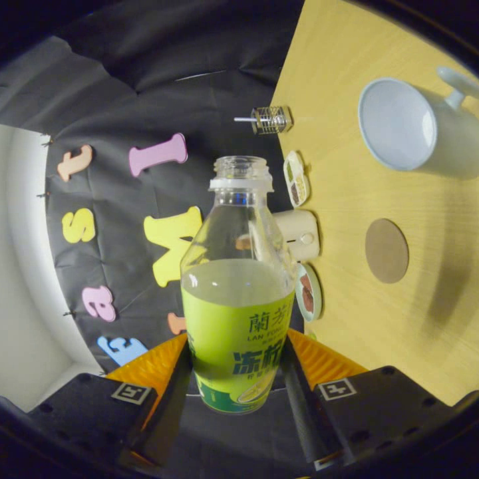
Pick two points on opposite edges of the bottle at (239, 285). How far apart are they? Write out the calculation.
Physical span ≈ 5.2 cm
Opposite edges: (181, 285), (293, 285)
Apparent span = 293 - 181 = 112 px
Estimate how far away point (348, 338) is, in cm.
46.7
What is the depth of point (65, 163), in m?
0.83
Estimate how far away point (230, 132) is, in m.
0.78
